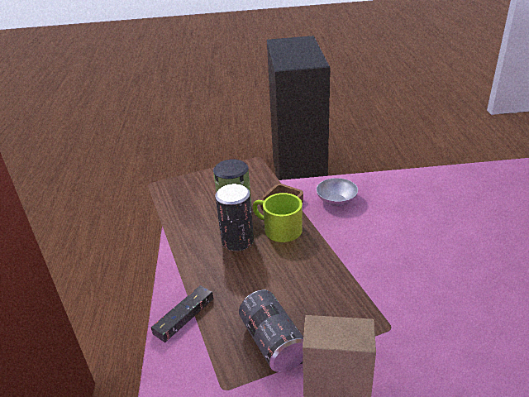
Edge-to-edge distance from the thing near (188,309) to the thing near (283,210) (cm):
19.0
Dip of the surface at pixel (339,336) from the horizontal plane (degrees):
0
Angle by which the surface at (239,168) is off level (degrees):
1
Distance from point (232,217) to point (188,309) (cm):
19.3
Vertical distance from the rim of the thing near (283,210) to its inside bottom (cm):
6.2
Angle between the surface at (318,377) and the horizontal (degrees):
90
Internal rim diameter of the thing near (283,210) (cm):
7.0
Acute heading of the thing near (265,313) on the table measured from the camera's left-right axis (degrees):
64
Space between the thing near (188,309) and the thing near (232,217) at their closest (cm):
11.8
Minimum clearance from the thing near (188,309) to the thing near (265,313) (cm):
7.8
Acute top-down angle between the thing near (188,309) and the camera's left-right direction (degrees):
52
